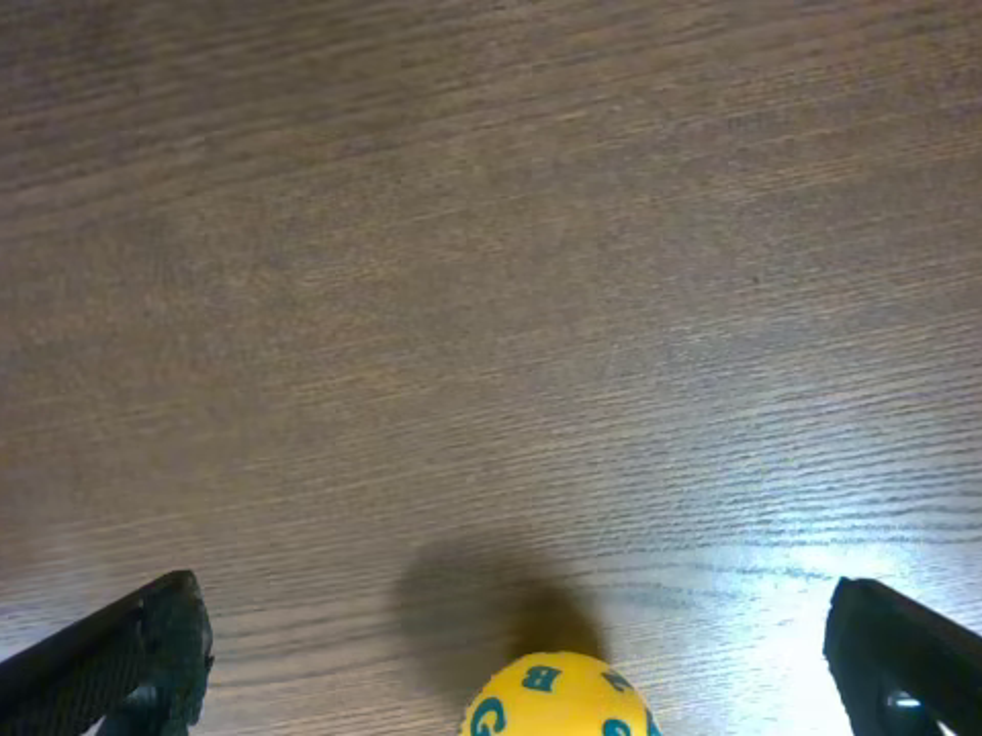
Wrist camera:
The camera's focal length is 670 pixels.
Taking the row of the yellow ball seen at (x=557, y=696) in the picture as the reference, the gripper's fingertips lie above it.
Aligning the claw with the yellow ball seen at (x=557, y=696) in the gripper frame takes 0.01 m to the right and 0.10 m down.
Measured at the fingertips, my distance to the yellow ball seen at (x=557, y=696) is 0.12 m.
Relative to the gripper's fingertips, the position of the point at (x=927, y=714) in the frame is lower.
